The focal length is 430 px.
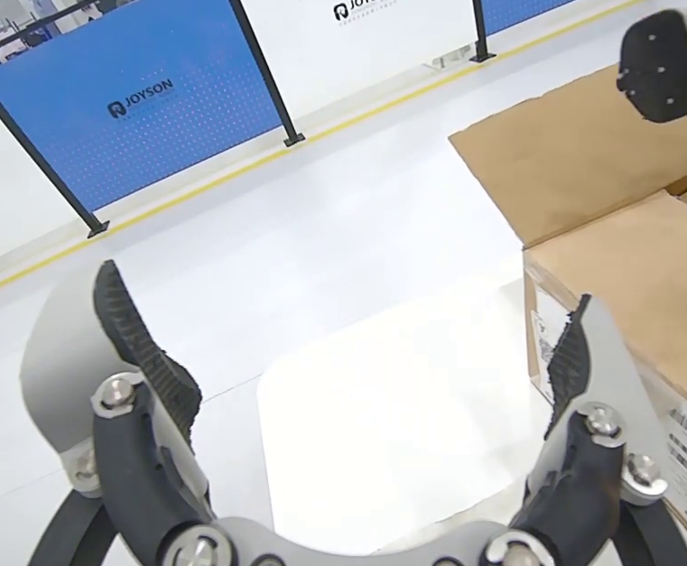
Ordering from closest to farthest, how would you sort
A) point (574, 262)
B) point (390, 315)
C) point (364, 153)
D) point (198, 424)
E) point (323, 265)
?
point (574, 262) < point (390, 315) < point (198, 424) < point (323, 265) < point (364, 153)

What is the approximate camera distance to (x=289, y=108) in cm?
280.5

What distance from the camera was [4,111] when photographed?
93.19 inches

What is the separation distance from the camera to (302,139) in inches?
112.34

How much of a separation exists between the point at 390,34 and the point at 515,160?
9.158 feet

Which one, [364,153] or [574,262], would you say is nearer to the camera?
[574,262]

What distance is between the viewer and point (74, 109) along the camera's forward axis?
2454 millimetres

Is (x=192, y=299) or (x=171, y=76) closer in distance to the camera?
(x=192, y=299)

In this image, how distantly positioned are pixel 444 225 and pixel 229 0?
1828 millimetres

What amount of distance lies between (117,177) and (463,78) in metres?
2.302

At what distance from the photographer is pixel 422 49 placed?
2.801 m

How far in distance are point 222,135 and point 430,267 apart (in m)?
1.856

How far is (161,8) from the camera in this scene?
7.526 ft

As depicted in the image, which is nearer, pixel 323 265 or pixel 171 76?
pixel 323 265

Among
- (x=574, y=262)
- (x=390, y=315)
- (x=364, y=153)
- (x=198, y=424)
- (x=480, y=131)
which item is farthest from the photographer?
(x=364, y=153)

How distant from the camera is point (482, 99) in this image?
240.3cm

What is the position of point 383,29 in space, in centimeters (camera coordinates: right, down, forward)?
(25.0, -160.2, 266.8)

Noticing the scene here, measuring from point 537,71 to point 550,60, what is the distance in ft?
0.552

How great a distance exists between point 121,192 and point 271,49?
131.8cm

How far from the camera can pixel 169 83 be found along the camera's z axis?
8.221ft

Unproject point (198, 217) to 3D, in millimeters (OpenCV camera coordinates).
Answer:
(-837, -379, 2495)

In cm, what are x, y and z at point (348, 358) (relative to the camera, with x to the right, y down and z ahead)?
(0.7, 8.7, 50.0)

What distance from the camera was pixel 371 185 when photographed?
210.5 centimetres
